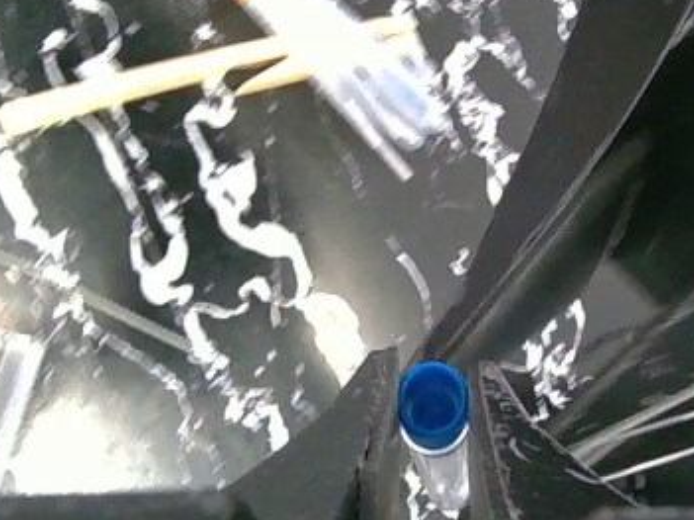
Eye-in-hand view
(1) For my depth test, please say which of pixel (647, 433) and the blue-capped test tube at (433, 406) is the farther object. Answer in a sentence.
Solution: Of pixel (647, 433) and the blue-capped test tube at (433, 406), the more distant from the viewpoint is pixel (647, 433).
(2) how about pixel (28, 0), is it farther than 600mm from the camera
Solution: No
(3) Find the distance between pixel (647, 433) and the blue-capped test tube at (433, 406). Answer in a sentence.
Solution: A straight line from pixel (647, 433) to the blue-capped test tube at (433, 406) would be 62mm long.
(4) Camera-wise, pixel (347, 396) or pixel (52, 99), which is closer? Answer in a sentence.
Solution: For pixel (347, 396) versus pixel (52, 99), closer to the camera is pixel (347, 396).
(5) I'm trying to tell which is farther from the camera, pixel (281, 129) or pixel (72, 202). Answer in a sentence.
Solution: Of pixel (281, 129) and pixel (72, 202), the one with the larger depth is pixel (281, 129).
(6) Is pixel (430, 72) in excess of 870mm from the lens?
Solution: No
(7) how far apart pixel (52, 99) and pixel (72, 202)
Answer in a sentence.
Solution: As the crow flies, pixel (52, 99) to pixel (72, 202) is 36mm.
